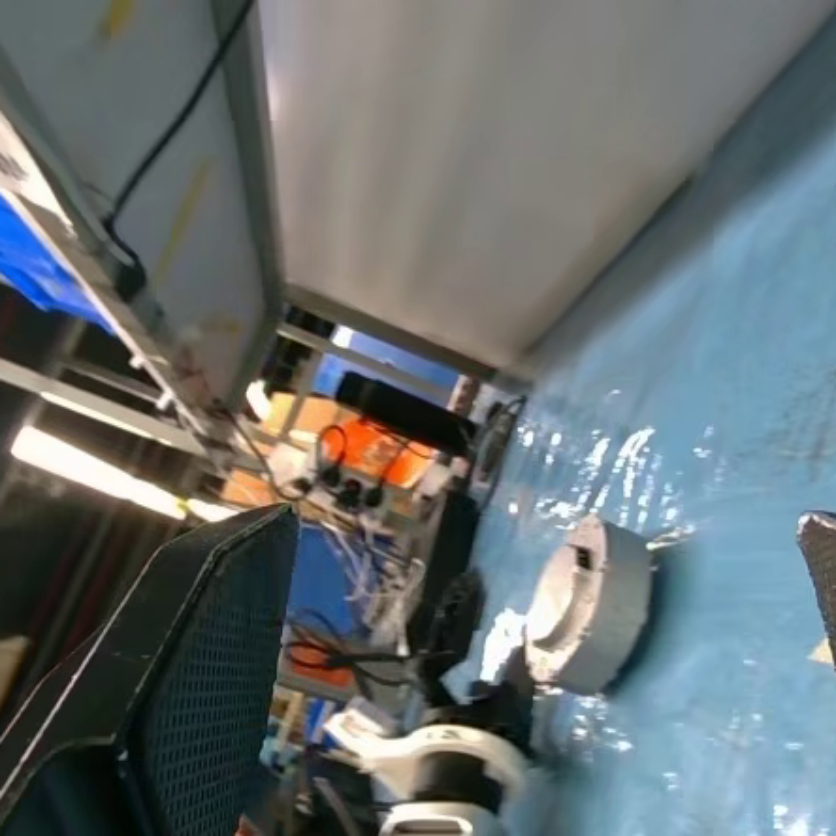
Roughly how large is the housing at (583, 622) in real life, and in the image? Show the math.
True size ≈ 9.0 cm
Opposite edges: (552, 690), (626, 530)
Size in the image = √((626 − 552)² + (690 − 530)²) = 176 px
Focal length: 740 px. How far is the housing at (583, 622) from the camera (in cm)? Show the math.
Distance = focal length × true size ÷ size in the image = 740 × 9.0 ÷ 176 = 37.8 cm
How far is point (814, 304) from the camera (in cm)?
33.9
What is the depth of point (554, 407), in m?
0.788
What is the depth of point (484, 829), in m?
0.347
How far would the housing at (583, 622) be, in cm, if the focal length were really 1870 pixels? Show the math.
Distance = focal length × true size ÷ size in the image = 1870 × 9.0 ÷ 176 = 95.6 cm
